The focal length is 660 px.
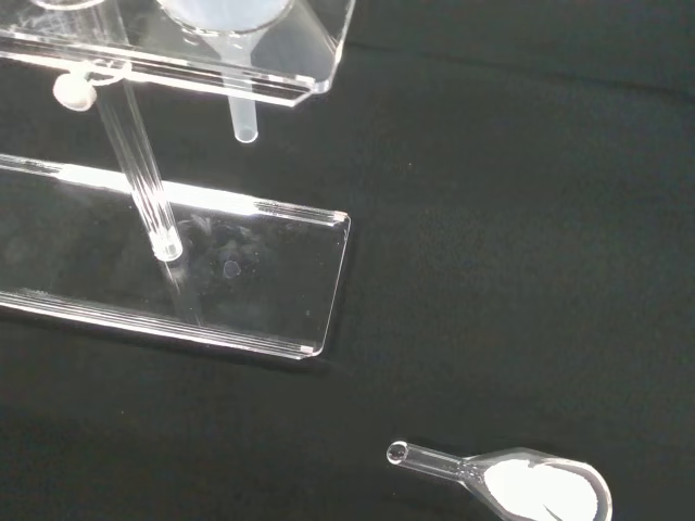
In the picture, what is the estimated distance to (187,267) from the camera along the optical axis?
1.255 ft

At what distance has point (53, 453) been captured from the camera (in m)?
0.325

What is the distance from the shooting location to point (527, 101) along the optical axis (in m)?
0.468

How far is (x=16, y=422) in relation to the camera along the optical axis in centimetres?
33.2

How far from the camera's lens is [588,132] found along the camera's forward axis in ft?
1.491

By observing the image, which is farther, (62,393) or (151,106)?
(151,106)

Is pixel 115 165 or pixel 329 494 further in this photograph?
pixel 115 165

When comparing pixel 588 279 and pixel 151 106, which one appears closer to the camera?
pixel 588 279

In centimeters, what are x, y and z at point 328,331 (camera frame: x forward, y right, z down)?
(36.6, -1.2, 3.9)

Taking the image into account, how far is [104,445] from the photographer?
32.8 centimetres

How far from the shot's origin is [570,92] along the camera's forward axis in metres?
0.474

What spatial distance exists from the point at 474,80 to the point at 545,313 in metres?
0.188

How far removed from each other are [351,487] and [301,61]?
0.678 feet

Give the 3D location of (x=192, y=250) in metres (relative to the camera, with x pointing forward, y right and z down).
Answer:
(0.389, -0.092, -0.007)

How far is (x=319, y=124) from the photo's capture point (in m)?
0.448

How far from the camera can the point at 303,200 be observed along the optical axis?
1.358 feet

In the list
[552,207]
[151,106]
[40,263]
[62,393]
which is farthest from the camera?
[151,106]

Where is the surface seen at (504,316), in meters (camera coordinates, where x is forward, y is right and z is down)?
(0.376, 0.087, 0.031)

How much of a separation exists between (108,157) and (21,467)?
0.638 ft

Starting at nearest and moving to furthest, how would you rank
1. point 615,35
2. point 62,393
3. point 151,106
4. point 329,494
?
point 329,494, point 62,393, point 151,106, point 615,35

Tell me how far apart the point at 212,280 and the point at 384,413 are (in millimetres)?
123

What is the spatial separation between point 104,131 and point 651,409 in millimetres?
366

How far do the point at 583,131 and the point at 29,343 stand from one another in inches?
14.48
